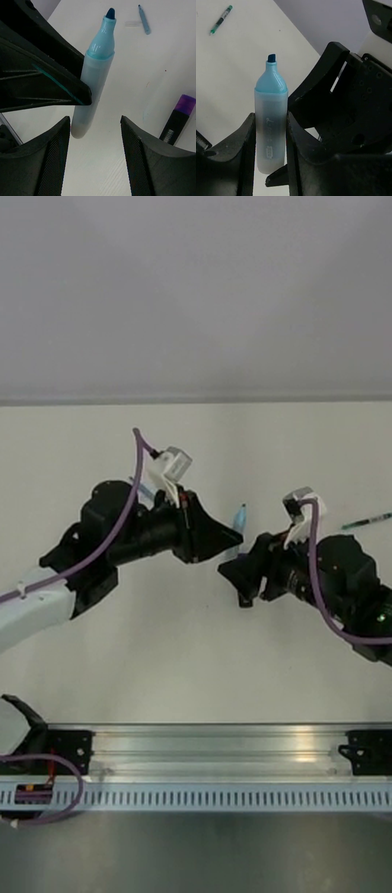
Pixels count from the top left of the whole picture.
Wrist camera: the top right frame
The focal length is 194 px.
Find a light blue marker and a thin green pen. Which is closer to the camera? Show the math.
Light blue marker: pixel (271, 116), depth ~ 13.5 cm
Thin green pen: pixel (220, 19), depth ~ 45.0 cm
Comparison: 13.5 < 45.0
Closer to the camera: light blue marker
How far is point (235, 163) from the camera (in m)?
0.065
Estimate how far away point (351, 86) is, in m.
0.174
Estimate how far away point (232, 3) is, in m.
0.503
